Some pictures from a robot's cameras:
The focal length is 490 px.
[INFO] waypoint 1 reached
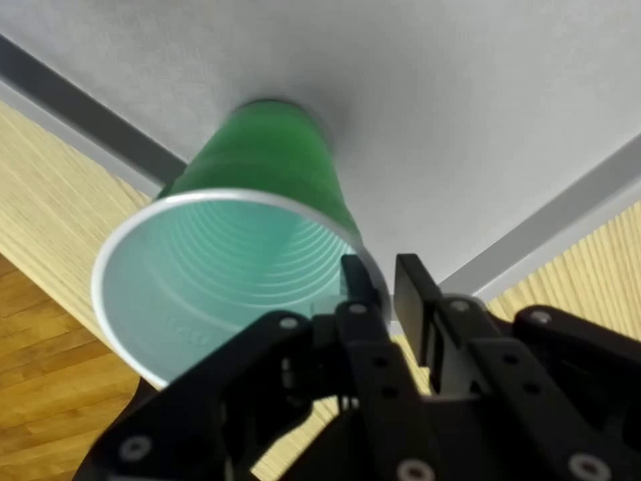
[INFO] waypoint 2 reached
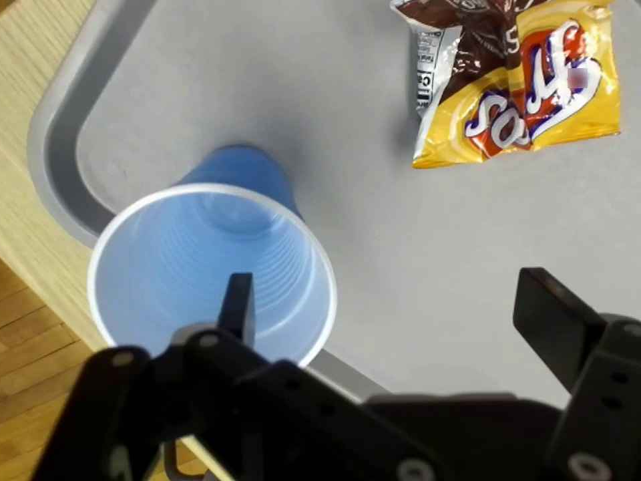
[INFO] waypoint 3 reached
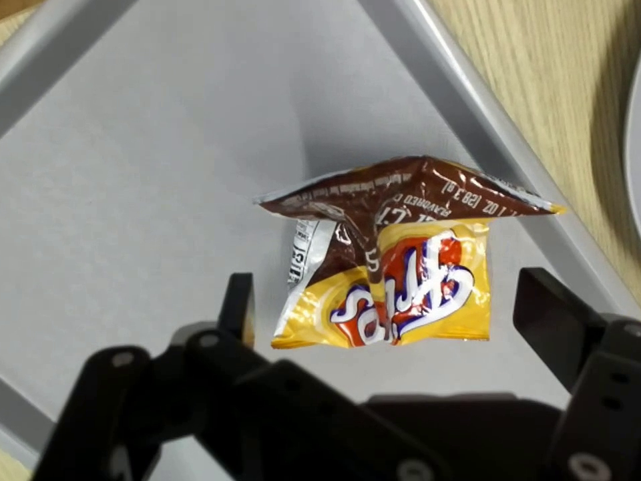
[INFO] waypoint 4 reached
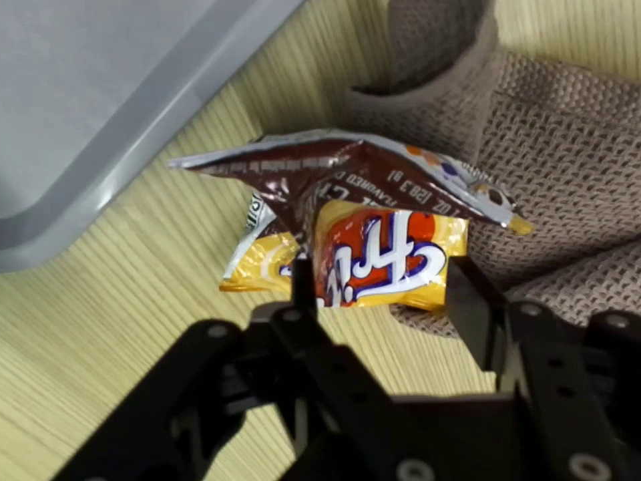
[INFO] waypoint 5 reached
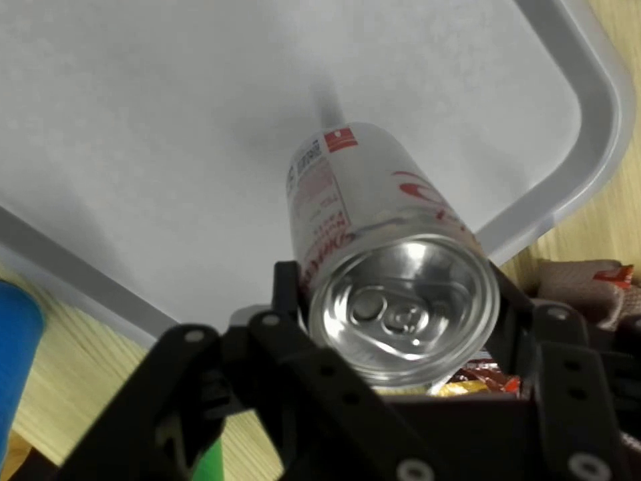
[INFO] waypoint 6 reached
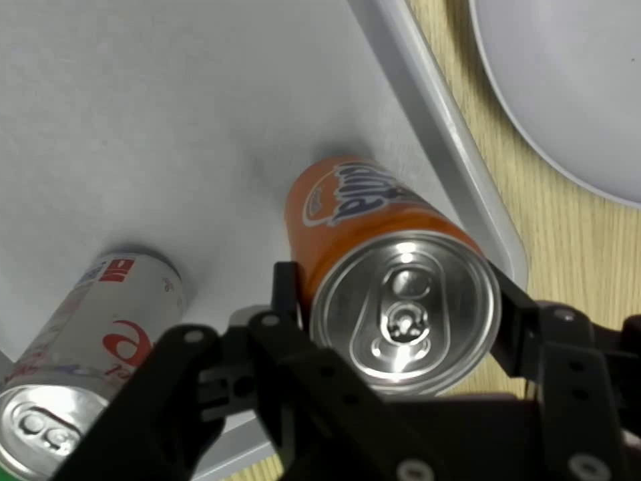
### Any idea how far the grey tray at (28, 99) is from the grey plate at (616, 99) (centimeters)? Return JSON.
{"answer_cm": 28.1}

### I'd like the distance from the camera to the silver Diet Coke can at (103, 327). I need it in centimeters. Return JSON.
{"answer_cm": 19.2}

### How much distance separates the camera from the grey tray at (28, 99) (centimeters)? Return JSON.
{"answer_cm": 22.2}

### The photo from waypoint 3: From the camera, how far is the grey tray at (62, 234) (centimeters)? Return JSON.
{"answer_cm": 23.5}

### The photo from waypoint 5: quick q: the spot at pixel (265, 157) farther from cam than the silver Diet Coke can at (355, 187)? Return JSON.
{"answer": true}

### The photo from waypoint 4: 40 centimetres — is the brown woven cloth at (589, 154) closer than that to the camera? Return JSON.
{"answer": true}

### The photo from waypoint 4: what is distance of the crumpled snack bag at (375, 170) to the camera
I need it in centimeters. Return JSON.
{"answer_cm": 15.6}

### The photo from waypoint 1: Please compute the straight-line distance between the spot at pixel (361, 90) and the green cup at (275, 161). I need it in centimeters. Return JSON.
{"answer_cm": 9.5}

